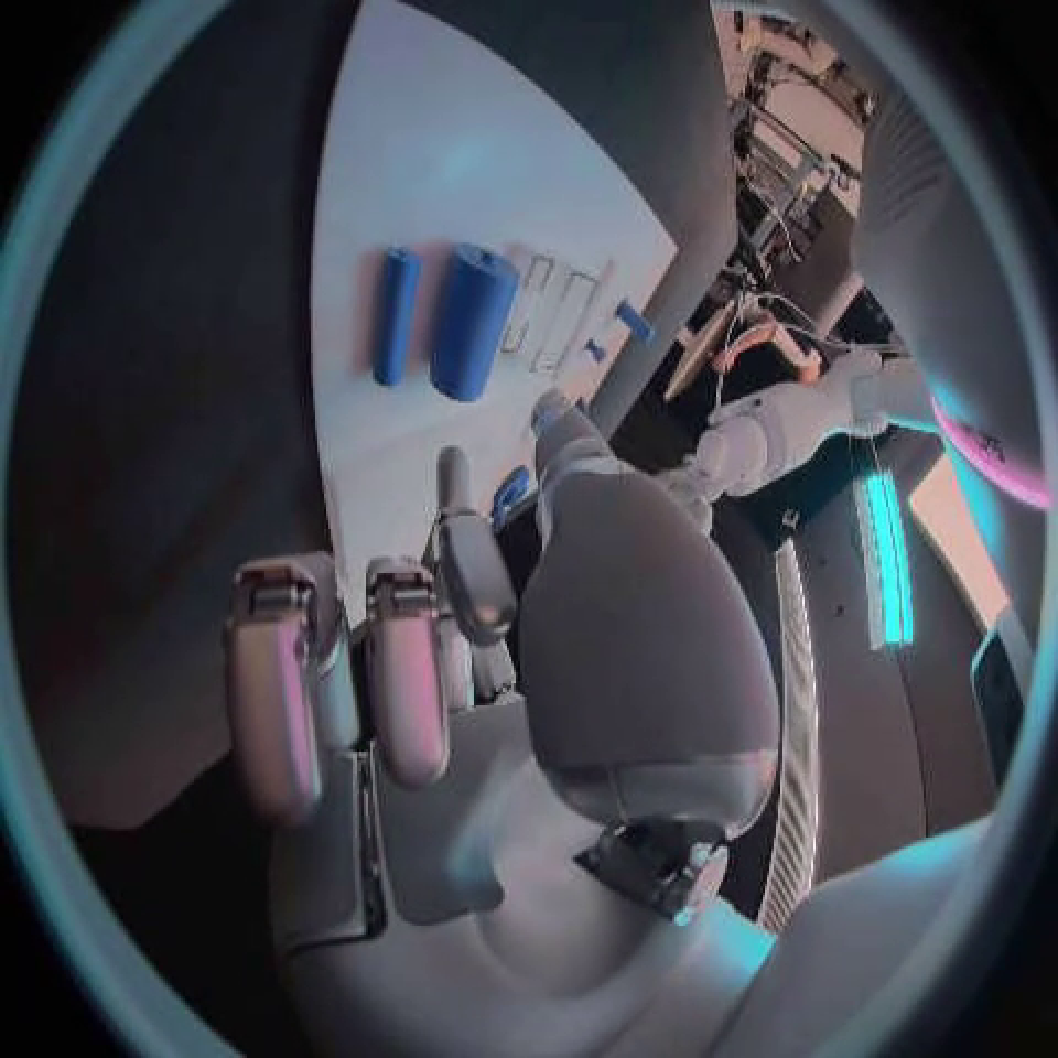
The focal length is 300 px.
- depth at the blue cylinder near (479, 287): 112 mm
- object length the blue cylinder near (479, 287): 62 mm
